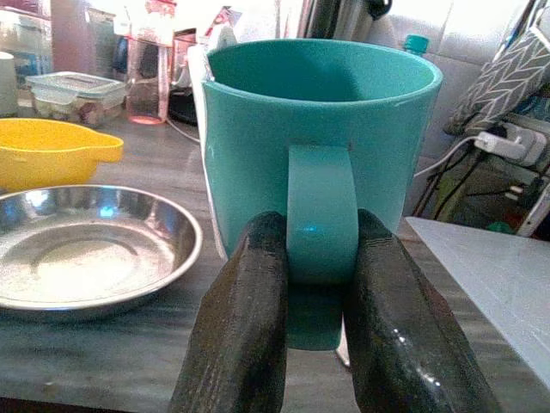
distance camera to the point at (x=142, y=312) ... 0.233 meters
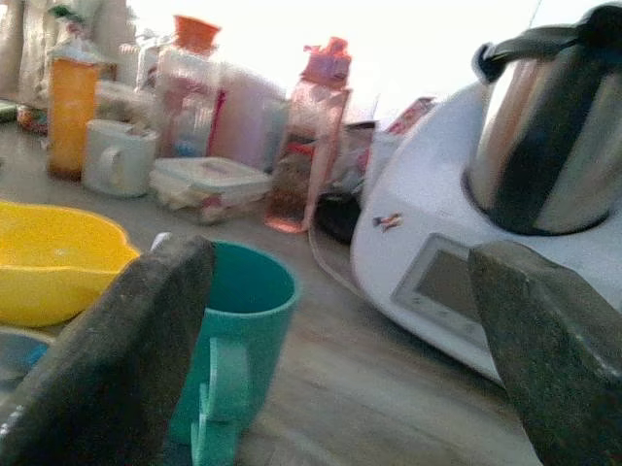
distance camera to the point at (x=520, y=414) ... 0.079 meters
